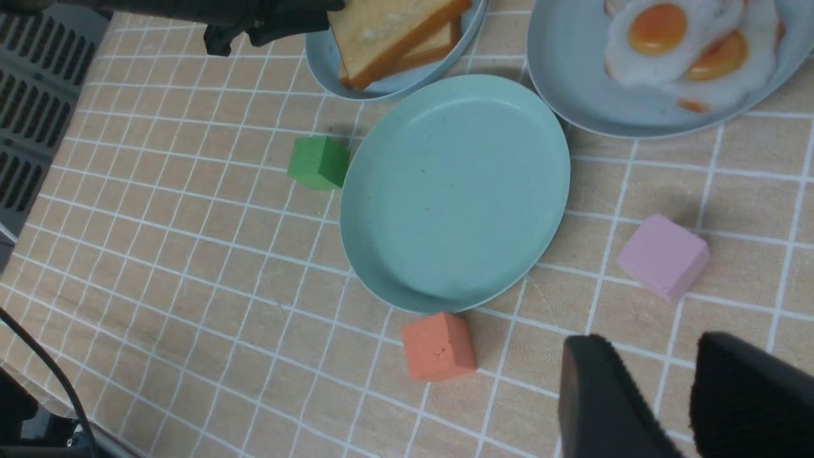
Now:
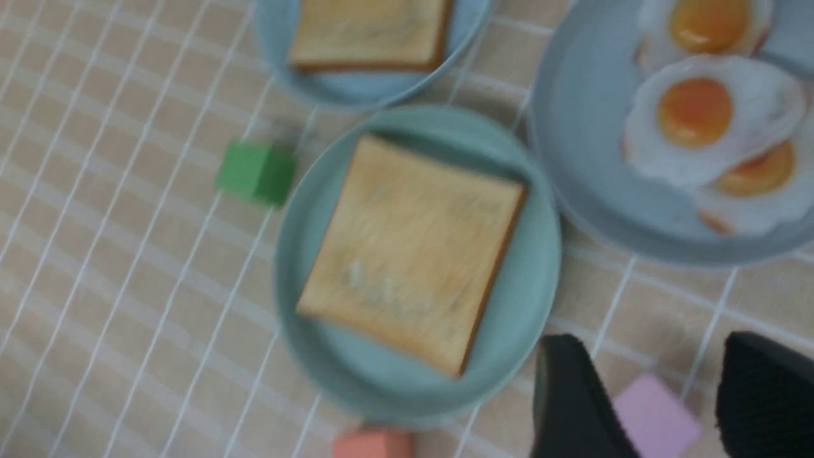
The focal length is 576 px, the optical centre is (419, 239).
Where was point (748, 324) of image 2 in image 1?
[737, 175]
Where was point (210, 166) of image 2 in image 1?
[282, 173]
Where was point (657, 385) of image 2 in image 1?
[662, 221]
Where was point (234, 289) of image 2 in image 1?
[309, 260]
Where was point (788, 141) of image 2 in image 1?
[737, 30]
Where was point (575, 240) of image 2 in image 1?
[582, 150]
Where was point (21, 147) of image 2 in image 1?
[129, 198]
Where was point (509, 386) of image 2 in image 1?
[547, 276]
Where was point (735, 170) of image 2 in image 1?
[698, 62]
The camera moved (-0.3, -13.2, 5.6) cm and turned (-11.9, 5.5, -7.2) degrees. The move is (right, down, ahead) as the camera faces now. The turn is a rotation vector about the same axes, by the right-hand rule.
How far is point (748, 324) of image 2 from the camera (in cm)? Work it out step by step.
Match in image 1: (737, 175)
Lens distortion: small
With the camera's turn undone = (737, 175) rotated by (11.9, -5.5, 7.2) degrees = (691, 93)
Disparity in y = 93 - 324 = -231 px
Pixels from centre = 93 - 239 = -146 px
Depth = (focal length · move down - pixels from centre · move ahead) / disparity = (576 · (-13.2) - (-146) · 5.6) / (-231) = (-7603.2 - (-817.6)) / (-231) = -6785.6 / (-231) = 29.4 cm
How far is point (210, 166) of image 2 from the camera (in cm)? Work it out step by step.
Match in image 1: (282, 173)
Lens distortion: small
With the camera's turn undone = (282, 173) rotated by (11.9, -5.5, 7.2) degrees = (231, 21)
Disparity in y = 21 - 166 = -145 px
Pixels from centre = 21 - 239 = -218 px
Depth = (focal length · move down - pixels from centre · move ahead) / disparity = (576 · (-13.2) - (-218) · 5.6) / (-145) = (-7603.2 - (-1220.8)) / (-145) = -6382.4 / (-145) = 44.0 cm
